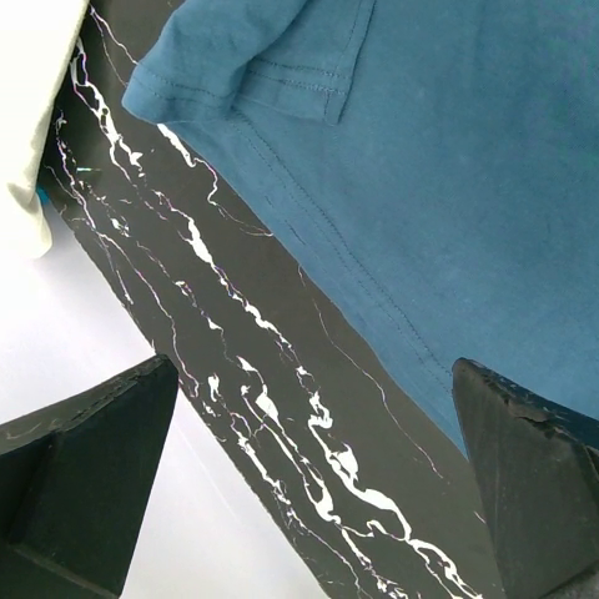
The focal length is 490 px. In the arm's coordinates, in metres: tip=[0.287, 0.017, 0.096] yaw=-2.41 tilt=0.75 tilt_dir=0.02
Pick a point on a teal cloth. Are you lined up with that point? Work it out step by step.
Teal cloth: at (486, 171)
Going straight down, the gripper lands at: (428, 286)
Offset right in the picture ≈ 0.018 m
Offset up in the picture ≈ 0.051 m
Picture right, in the arm's axes = (cos(yaw), sin(yaw)) = (cos(-2.41), sin(-2.41)) = (-0.744, -0.668)
Picture up, in the arm's axes = (-sin(yaw), cos(yaw)) = (0.668, -0.744)
Move = offset right * picture right + offset up * picture up = 0.018 * (-0.744, -0.668) + 0.051 * (0.668, -0.744) = (0.021, -0.050) m
Goal = tip + move = (0.287, 0.017) + (0.021, -0.050) = (0.308, -0.033) m
Distance to move = sqrt(0.021^2 + (-0.050)^2) = 0.054 m
Lined up (within 0.02 m)? 0.054 >= 0.02, so no
